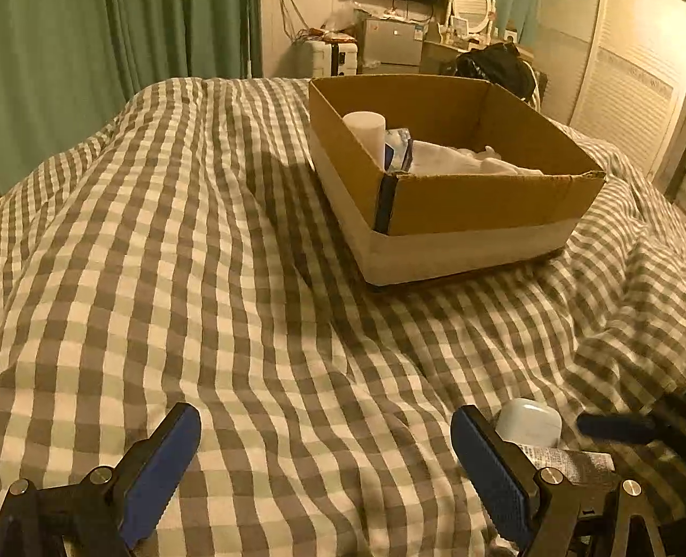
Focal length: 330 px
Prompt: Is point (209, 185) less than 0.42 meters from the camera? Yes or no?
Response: Yes.

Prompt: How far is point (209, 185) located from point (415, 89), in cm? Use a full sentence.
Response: Measured in 3D, the distance from point (209, 185) to point (415, 89) is 22.9 centimeters.

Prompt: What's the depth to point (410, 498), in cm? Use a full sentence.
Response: Point (410, 498) lies at roughly 13.0 centimeters from the camera.

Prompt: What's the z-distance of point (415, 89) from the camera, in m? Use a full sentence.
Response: Along the camera's viewing axis, point (415, 89) is 0.301 meters out.

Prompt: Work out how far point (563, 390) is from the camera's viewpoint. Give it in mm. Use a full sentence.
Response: The camera sees point (563, 390) at a depth of 198 millimeters.

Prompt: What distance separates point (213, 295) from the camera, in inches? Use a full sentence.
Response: The distance between the lens and point (213, 295) is 6.6 inches.

